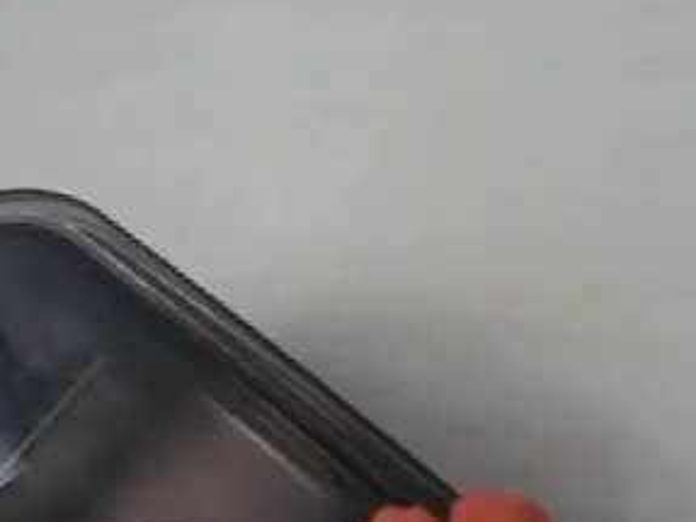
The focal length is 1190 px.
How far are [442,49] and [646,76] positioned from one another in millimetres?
69

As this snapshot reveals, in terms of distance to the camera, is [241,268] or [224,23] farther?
[224,23]

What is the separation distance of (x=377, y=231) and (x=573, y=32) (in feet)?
0.300

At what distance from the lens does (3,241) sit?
31.7cm

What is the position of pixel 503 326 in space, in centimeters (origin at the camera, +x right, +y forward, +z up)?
(4.4, 33.9, -1.9)

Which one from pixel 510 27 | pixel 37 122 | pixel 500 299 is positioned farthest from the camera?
pixel 37 122

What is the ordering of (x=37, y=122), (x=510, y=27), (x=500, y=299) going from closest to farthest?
(x=500, y=299)
(x=510, y=27)
(x=37, y=122)

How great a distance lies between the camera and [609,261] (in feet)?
1.110

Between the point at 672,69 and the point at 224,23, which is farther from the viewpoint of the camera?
the point at 224,23

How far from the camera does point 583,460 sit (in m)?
0.312

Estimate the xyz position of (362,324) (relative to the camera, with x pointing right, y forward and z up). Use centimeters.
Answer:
(0.4, 35.5, -1.9)

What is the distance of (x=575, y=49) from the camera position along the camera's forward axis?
0.378m

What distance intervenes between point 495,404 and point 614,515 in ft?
0.149

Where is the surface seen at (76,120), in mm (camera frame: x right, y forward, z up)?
(-95, 432, 49)

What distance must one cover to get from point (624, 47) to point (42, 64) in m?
0.214

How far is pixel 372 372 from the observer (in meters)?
0.345

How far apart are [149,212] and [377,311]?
93 millimetres

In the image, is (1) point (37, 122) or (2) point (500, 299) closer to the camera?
(2) point (500, 299)

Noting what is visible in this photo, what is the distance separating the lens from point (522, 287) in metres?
0.343

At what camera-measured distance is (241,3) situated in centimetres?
43.5

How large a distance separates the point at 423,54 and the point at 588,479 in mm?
158

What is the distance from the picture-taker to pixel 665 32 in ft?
1.212

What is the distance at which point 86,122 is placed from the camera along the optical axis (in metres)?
0.431
